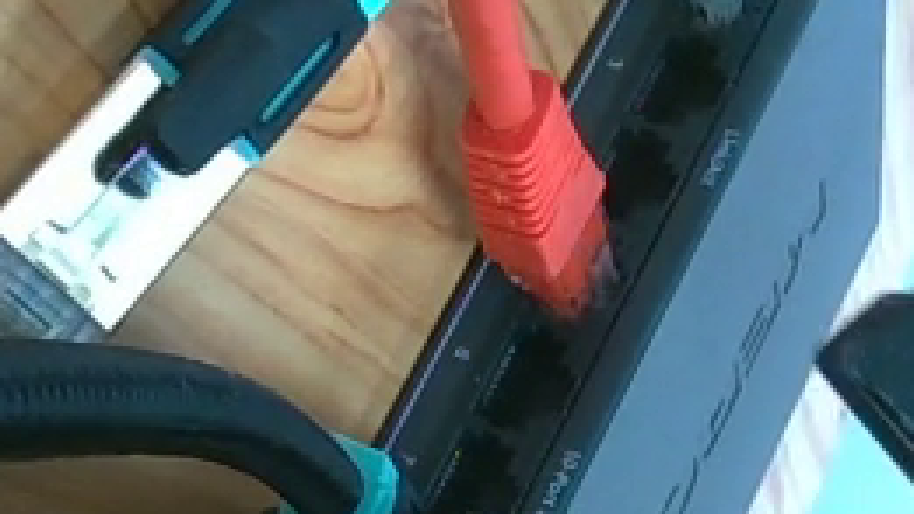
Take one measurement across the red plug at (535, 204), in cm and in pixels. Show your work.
Real span ≈ 1.6 cm
Edge pixels: (480, 233), (601, 170)
Apparent span = √((601 - 480)² + (233 - 170)²) = 136 px
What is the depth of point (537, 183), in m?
0.140
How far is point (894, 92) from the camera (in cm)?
35.6
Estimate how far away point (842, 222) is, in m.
0.219
